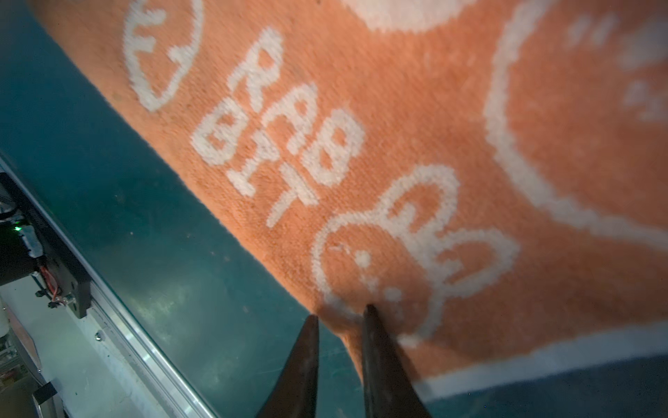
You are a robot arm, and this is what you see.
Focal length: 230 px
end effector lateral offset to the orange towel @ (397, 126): right 20 mm
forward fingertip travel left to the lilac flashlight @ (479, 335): no lilac flashlight visible
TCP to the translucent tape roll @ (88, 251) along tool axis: translucent tape roll not visible
